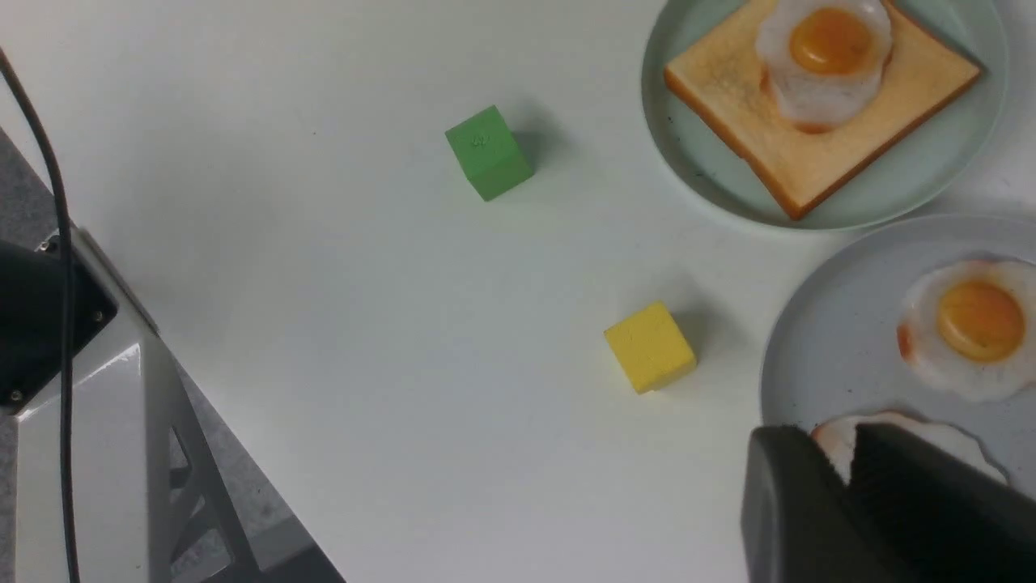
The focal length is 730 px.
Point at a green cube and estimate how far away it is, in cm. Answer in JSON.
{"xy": [483, 144], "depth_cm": 42.6}
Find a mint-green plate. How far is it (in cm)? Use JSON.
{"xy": [919, 167], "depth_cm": 39.2}
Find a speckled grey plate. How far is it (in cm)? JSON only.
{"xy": [836, 373], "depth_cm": 37.7}
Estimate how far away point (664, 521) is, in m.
0.383
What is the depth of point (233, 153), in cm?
51.3
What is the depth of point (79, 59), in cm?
57.4
